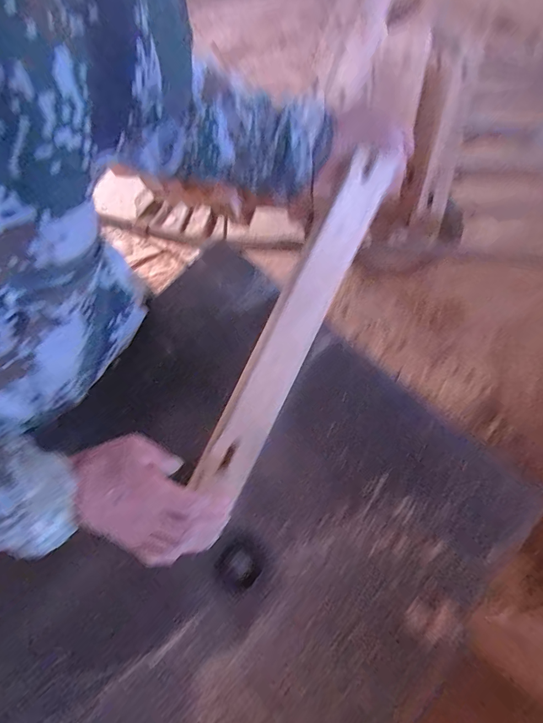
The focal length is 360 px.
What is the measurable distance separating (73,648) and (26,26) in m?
0.57

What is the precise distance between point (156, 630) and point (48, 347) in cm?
35.4

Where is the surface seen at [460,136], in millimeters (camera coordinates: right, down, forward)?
(442, -525, 846)

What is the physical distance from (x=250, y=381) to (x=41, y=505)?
225mm

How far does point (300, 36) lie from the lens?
777 mm

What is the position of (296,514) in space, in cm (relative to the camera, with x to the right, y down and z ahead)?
(3.2, 19.0, 45.4)

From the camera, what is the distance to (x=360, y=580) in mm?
430

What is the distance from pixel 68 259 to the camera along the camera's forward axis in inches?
9.70

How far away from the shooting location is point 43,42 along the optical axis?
17.6 centimetres

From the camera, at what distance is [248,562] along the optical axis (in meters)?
0.44

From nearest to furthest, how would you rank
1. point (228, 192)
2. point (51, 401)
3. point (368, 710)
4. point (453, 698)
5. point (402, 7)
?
point (51, 401), point (368, 710), point (228, 192), point (453, 698), point (402, 7)

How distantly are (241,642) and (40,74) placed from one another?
0.52 meters

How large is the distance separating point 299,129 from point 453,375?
1.26m

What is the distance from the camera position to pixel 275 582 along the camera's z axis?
43.1 cm

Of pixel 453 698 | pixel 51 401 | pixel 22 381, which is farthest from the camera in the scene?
pixel 453 698

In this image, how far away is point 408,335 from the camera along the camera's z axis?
58.95 inches

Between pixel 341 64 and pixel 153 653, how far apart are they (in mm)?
1036

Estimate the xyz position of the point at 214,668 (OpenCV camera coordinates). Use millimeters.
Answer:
(-63, 340, 405)

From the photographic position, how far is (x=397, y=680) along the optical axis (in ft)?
1.30

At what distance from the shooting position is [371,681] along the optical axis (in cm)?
40.0

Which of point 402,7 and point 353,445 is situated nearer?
point 353,445

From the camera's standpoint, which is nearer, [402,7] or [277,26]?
[277,26]
